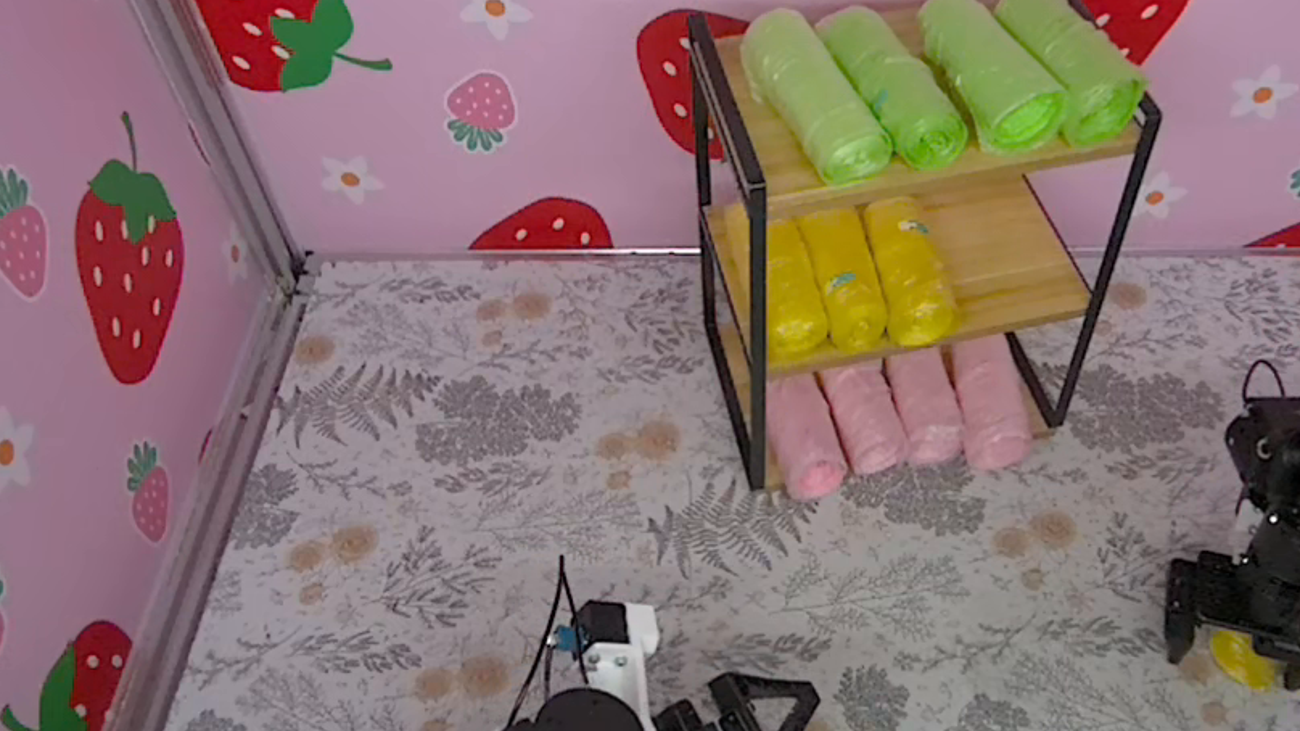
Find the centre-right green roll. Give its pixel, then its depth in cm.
(1099, 97), 80.3 cm
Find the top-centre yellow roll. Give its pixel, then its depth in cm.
(855, 300), 90.2 cm
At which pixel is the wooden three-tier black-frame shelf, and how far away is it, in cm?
(1033, 229), 102.9 cm
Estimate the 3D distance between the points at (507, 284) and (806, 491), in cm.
40.6
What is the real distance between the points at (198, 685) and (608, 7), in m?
0.668
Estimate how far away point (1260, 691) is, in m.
0.926
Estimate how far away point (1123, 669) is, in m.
0.945
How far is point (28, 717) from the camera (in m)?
0.854
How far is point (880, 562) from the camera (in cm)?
101.0
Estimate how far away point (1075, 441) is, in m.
1.092
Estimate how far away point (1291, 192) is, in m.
1.213
